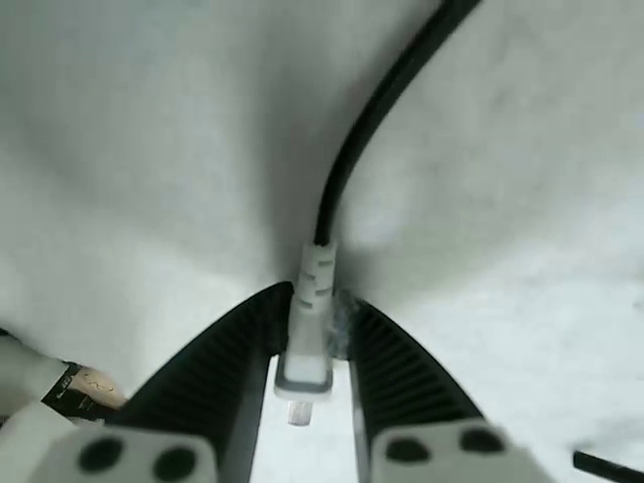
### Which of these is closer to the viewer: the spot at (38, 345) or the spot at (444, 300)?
The spot at (444, 300).

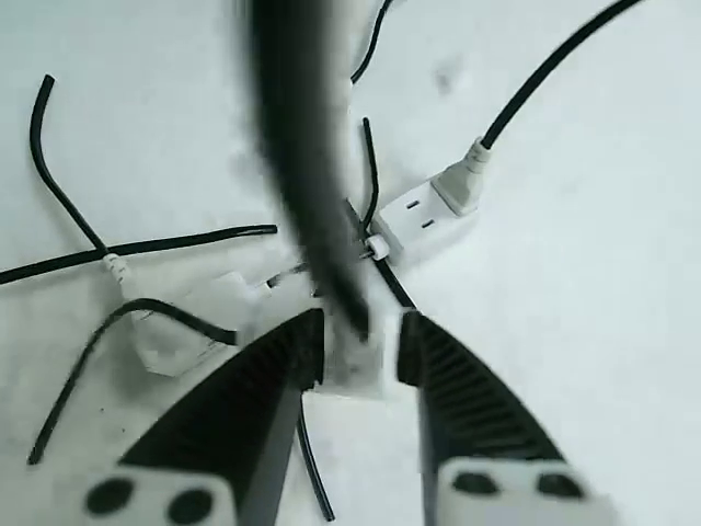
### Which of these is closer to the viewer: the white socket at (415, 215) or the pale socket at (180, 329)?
The pale socket.

